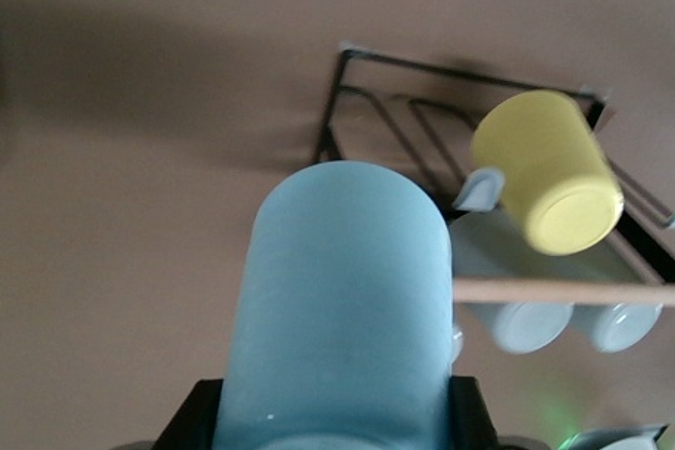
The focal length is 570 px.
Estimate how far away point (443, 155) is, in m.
0.471
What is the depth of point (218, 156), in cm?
41.9
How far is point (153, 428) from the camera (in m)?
0.568
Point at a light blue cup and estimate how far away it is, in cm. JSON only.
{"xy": [331, 444], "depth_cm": 11.6}
